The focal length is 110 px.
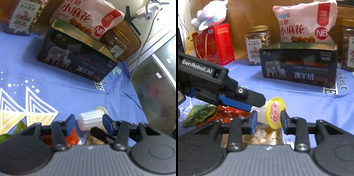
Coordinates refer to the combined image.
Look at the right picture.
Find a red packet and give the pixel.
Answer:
(231,113)

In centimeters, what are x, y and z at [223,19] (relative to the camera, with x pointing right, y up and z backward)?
(-20.4, 32.3, -44.9)

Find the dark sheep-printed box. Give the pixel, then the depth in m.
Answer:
(299, 64), 0.254 m

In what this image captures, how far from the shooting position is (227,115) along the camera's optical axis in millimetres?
192

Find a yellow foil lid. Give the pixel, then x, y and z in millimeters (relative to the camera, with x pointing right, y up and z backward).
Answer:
[275,112], at (11, -30, -138)

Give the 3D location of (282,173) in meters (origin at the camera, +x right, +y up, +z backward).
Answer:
(0.007, -0.037, -0.039)

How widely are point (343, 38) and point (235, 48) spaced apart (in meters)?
0.50

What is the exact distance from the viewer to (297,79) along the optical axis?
276 millimetres

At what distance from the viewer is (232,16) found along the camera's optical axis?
0.48 metres

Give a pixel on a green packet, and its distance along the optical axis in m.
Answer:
(200, 115), 0.199 m

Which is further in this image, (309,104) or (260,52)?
(260,52)

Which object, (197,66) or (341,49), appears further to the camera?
(341,49)

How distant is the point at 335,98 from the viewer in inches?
7.58

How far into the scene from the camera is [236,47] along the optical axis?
56.2 centimetres

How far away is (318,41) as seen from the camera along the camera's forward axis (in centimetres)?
31.5

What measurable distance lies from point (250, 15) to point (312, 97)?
0.45m

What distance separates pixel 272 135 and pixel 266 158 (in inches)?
3.36

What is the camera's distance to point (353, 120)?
0.14m

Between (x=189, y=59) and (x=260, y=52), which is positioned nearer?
(x=189, y=59)

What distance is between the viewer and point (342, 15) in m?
0.28

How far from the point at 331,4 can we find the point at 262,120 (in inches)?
15.76
